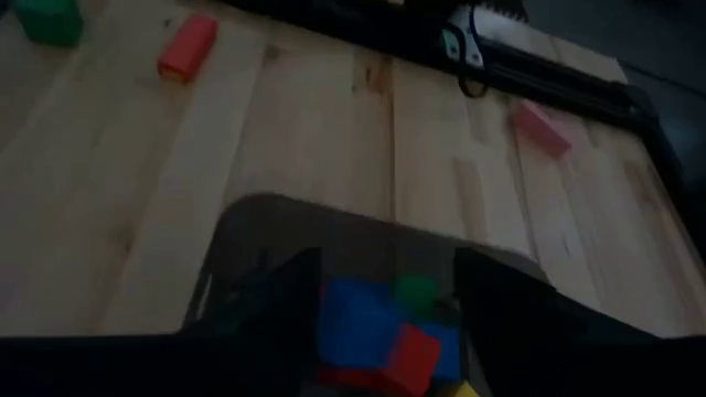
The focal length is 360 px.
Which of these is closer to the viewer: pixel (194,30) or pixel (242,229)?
pixel (242,229)
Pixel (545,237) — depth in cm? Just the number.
34.7
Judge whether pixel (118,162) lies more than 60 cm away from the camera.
Nope.
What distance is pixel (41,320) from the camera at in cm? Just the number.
19.4
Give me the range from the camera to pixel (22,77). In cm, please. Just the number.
25.9
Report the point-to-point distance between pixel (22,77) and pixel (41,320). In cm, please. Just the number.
18.4
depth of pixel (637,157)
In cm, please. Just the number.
47.5
